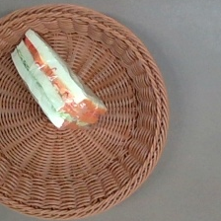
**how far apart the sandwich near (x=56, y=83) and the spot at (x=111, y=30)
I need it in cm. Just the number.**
10.1

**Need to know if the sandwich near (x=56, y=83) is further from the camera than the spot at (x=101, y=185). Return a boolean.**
false

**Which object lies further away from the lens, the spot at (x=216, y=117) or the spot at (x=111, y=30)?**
spot at (x=216, y=117)

